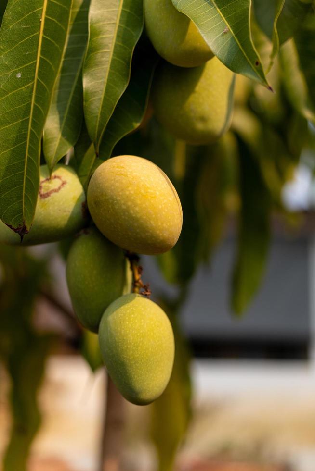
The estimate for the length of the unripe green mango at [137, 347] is 9.7 centimeters.
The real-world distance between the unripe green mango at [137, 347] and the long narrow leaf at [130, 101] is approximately 23.0 centimeters.
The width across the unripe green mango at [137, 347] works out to 6.4 centimeters.
